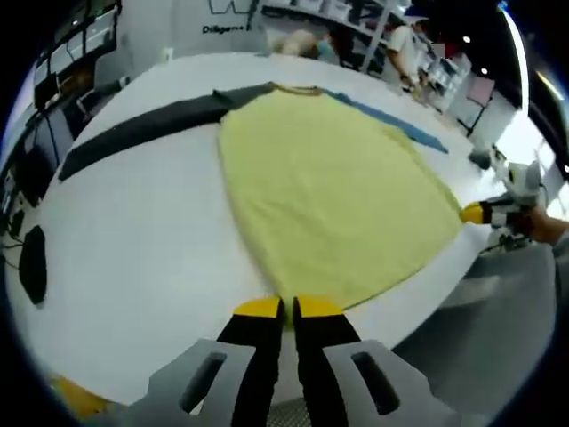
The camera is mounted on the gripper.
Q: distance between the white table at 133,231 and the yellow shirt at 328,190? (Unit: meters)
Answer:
0.199 m
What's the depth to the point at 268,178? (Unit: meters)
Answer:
0.191 m
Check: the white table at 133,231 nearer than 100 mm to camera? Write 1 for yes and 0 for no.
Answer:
0
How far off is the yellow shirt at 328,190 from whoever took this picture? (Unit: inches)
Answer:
7.8 in
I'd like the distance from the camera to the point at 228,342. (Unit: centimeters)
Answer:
6.3 cm
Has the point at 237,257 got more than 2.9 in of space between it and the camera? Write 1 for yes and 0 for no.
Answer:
1
